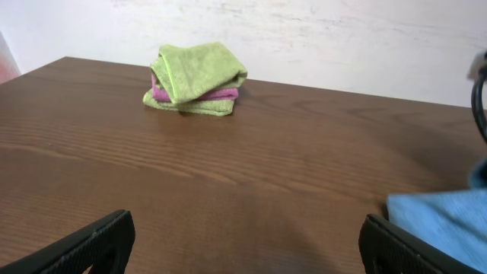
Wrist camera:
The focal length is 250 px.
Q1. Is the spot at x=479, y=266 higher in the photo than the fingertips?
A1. No.

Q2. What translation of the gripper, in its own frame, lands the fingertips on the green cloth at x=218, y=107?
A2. It's 2.0 in left, 3.2 in down and 14.4 in forward.

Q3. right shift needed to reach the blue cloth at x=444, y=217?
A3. yes

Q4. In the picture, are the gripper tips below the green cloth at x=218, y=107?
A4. Yes.

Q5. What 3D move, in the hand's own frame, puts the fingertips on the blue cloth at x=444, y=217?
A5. In the end effector's own frame, reaching the blue cloth at x=444, y=217 takes a move of 9.6 in right, 5.8 in down and 6.1 in forward.

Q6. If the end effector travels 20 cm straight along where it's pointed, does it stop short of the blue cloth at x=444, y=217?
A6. no

